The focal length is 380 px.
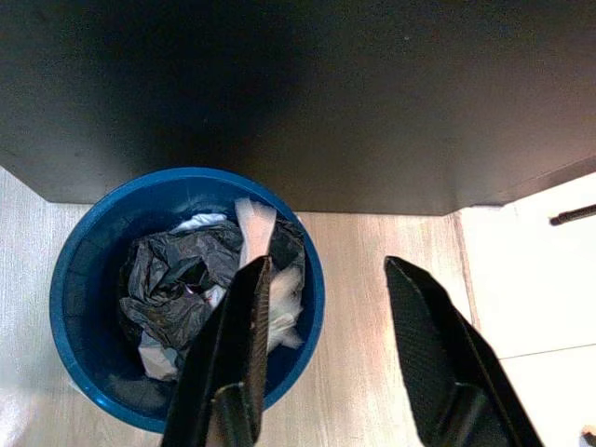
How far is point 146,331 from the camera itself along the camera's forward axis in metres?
0.461

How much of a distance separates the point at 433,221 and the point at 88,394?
706 millimetres

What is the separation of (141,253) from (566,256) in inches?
38.04

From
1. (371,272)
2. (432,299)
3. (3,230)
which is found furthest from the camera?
(371,272)

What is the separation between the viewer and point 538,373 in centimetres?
81.6

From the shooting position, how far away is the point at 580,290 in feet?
2.972

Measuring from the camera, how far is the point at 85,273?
431mm

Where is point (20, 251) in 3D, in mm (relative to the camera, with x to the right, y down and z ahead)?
(-456, 55, 614)

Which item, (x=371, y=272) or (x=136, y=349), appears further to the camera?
(x=371, y=272)

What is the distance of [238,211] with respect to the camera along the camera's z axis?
484mm

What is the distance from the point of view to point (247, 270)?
10.1 centimetres

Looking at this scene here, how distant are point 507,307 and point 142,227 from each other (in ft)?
2.537

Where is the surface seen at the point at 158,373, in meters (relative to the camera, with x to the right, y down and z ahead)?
(-0.188, 0.209, 0.505)

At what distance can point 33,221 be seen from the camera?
62.8cm

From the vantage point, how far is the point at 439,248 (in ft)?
2.687

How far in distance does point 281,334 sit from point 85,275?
9.41 inches

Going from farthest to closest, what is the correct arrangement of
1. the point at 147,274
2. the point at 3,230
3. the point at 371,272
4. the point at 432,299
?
the point at 371,272 → the point at 3,230 → the point at 147,274 → the point at 432,299

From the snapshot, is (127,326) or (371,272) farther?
(371,272)

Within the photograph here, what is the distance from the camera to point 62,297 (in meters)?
0.382

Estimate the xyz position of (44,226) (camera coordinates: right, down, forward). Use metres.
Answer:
(-0.428, 0.014, 0.631)

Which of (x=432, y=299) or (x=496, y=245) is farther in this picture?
(x=496, y=245)

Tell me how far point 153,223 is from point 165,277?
0.091 metres

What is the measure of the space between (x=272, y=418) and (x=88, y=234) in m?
0.442
